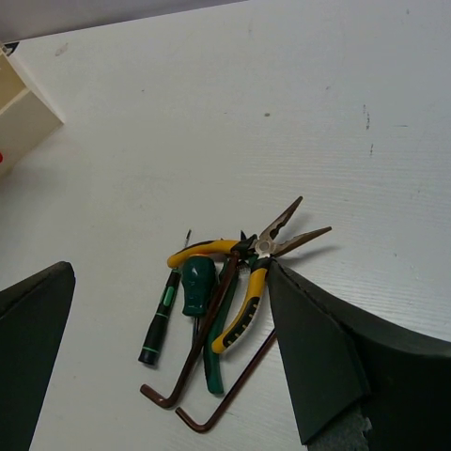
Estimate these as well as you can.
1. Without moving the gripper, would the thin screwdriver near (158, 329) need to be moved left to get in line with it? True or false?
False
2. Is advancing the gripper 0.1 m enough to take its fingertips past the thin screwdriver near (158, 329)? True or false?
True
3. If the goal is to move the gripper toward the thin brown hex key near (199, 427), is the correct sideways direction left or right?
Right
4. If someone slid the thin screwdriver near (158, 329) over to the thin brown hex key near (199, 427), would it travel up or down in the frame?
Down
